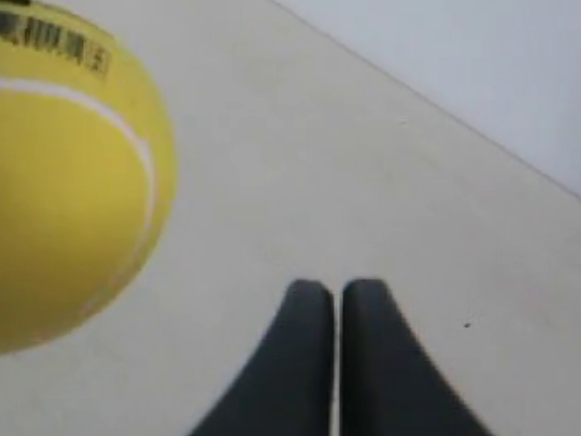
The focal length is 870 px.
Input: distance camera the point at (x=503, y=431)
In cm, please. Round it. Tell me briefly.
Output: The distance between the lens and the point at (x=503, y=431) is 34 cm.
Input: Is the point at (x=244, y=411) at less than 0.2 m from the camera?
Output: yes
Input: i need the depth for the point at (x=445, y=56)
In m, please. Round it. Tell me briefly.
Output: The estimated depth of the point at (x=445, y=56) from the camera is 0.57 m.
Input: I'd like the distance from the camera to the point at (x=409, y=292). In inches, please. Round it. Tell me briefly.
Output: In camera coordinates, the point at (x=409, y=292) has a depth of 16 in.
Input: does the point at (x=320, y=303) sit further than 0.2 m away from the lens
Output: no
